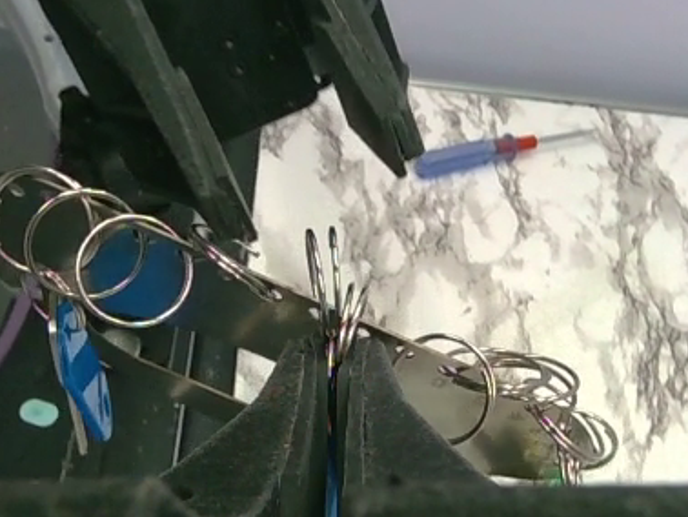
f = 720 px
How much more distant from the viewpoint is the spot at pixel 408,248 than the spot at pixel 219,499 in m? Just about 0.498 m.
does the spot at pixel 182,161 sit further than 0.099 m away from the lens Yes
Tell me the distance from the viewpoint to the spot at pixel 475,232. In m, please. Estimated at 0.587 m.
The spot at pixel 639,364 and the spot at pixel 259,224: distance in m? Looks like 0.309 m.
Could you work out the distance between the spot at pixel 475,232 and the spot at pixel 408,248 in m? They're about 0.062 m apart.
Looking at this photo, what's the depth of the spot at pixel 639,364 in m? Estimated at 0.523 m.
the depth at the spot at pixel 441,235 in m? The spot at pixel 441,235 sits about 0.581 m away.
